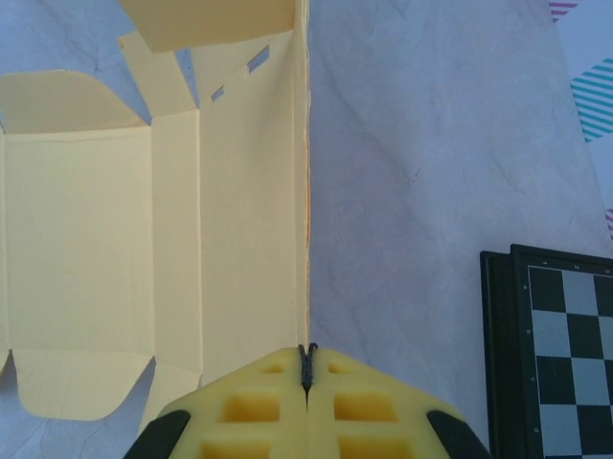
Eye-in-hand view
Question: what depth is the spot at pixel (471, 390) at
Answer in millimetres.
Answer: 347

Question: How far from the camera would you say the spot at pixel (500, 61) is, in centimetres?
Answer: 45.6

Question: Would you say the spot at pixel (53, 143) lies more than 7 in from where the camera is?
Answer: Yes

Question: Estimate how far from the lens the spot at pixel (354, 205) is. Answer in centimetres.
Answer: 35.6

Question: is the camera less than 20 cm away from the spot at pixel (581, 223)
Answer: No

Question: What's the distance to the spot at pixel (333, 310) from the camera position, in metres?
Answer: 0.328

